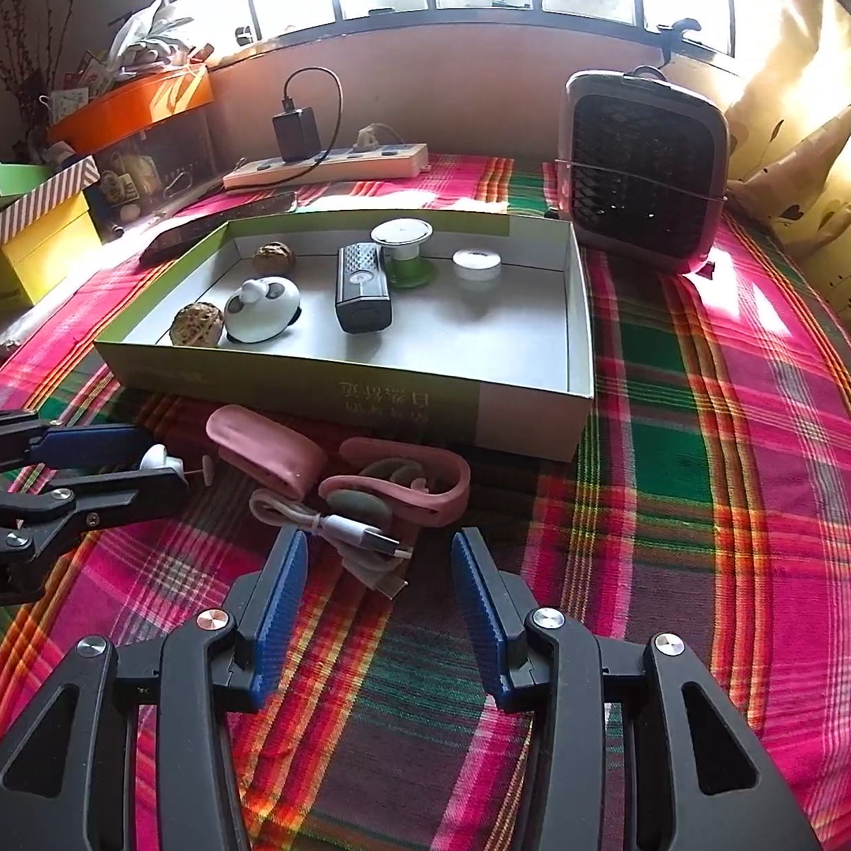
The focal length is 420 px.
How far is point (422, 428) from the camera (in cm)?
15.7
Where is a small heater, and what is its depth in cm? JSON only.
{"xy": [642, 148], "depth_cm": 17.0}
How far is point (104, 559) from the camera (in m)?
0.15
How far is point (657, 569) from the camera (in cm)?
11.4
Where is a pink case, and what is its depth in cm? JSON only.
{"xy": [266, 450], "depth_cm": 14.3}
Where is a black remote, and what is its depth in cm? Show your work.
Position in the image: (361, 275)
Opposite edges: (336, 290), (387, 285)
Span in pixels = sqrt((387 - 336)^2 + (290 - 285)^2) = 51 px
Actual span ≈ 2.5 cm
Depth = focal length * actual span / span in pixels = 420 * 2.5 / 51 = 20.6 cm
